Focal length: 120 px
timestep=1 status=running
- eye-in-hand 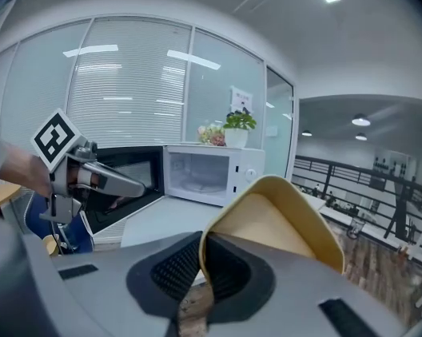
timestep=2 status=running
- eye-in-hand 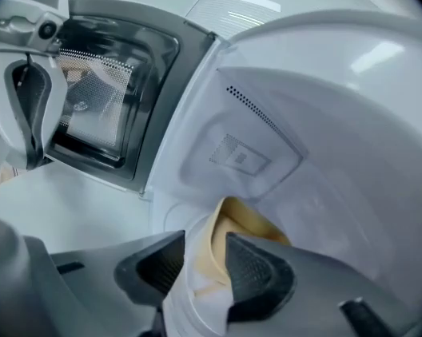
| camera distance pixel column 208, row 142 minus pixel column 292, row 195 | -80 mm |
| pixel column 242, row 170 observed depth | 238 mm |
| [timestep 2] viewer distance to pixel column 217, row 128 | 145 mm |
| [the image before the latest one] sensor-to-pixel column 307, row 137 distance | 2869 mm |
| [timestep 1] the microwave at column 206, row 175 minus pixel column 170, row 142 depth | -371 mm |
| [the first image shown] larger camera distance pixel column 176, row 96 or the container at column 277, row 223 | pixel column 176, row 96 |
